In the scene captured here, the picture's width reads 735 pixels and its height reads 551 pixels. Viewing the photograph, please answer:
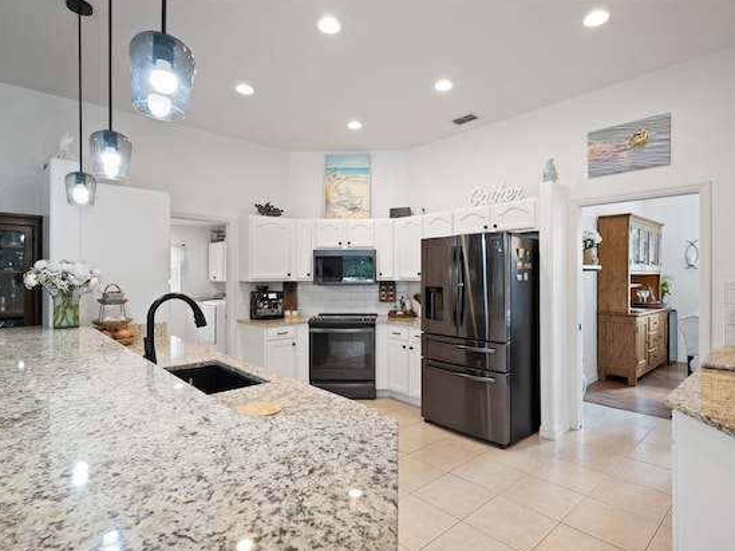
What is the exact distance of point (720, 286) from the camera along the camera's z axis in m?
2.69

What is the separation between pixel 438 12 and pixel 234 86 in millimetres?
1854

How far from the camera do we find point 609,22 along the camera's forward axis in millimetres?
2432

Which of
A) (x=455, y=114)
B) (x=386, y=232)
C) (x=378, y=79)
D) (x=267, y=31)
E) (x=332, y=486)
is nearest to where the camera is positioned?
(x=332, y=486)

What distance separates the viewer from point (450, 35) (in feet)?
8.58

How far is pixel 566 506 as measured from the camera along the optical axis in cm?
230

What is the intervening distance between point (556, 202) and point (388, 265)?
199 cm

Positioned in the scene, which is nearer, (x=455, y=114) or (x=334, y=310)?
(x=455, y=114)

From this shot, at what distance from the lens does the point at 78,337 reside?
2415 mm

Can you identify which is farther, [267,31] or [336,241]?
[336,241]

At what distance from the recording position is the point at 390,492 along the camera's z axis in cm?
65

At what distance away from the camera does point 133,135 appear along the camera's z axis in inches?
157

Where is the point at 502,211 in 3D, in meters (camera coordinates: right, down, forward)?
(1.28, -0.60, 3.62)

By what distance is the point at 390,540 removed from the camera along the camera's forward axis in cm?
53

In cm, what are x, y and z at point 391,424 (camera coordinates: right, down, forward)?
(7, 39, 103)

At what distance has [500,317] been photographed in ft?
10.4

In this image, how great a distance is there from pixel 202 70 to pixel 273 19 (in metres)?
0.93

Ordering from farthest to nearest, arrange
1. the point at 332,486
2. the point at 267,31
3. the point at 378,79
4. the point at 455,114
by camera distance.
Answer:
the point at 455,114 → the point at 378,79 → the point at 267,31 → the point at 332,486

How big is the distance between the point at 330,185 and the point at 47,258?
9.52 feet

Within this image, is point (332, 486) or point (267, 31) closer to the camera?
point (332, 486)

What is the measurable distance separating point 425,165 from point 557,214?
6.33ft

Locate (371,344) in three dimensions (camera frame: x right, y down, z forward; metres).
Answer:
(0.06, 0.78, 4.46)

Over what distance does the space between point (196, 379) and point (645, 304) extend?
625cm
